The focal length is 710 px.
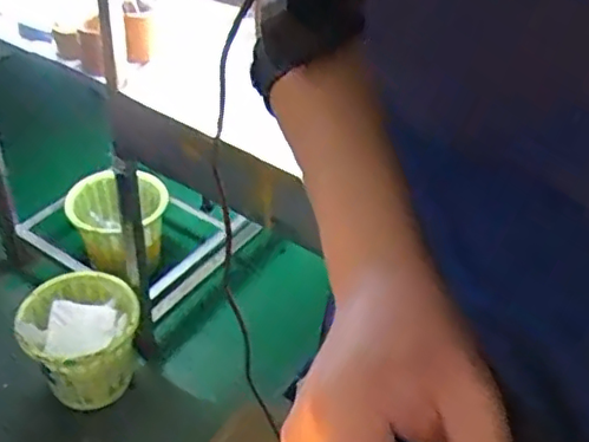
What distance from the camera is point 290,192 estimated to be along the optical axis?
123.6 cm

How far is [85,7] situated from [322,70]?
155.8 centimetres

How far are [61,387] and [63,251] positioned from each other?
1.946 feet

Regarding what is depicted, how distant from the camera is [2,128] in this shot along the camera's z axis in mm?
1729

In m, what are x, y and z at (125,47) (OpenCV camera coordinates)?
(-0.302, -0.309, 1.261)

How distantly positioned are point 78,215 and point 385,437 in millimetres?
1811

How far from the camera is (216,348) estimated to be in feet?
5.869

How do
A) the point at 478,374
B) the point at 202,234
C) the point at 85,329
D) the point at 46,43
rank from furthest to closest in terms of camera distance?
the point at 202,234 → the point at 85,329 → the point at 46,43 → the point at 478,374

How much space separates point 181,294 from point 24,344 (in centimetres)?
40.8

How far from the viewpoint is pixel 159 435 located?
1.668m

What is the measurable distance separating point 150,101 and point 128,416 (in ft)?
2.390

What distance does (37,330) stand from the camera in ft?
4.997

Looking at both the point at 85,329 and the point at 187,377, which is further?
the point at 187,377

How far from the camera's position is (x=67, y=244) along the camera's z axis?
6.558 ft

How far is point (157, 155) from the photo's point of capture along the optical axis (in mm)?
1371

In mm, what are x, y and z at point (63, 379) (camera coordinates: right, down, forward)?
(-487, 334, 1484)

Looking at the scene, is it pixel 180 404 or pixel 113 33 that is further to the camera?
pixel 180 404

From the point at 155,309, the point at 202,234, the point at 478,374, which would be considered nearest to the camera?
the point at 478,374

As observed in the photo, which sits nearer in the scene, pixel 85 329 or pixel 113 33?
pixel 113 33

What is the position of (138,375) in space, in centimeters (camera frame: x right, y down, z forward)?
(-36.8, 36.4, 166.7)

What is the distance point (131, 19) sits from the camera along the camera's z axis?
49.82 inches

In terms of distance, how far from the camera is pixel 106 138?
2.071 meters

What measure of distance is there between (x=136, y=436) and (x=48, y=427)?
396 mm
